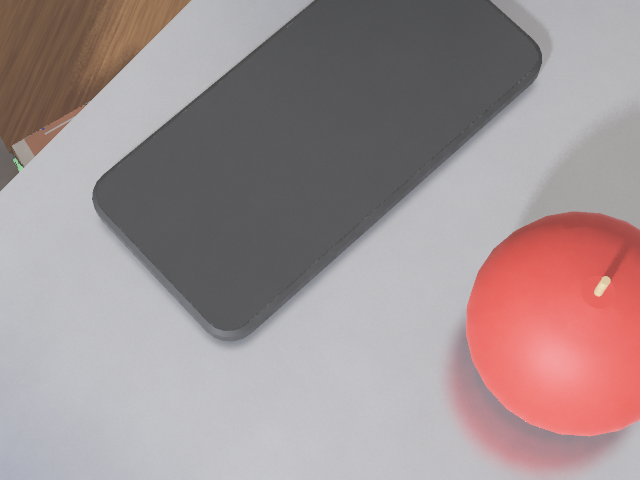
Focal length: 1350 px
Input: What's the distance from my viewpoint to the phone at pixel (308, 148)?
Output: roughly 442 mm
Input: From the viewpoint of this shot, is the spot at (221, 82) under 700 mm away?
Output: yes
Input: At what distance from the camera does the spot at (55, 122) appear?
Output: roughly 1075 mm
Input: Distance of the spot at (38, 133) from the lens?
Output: roughly 1072 mm
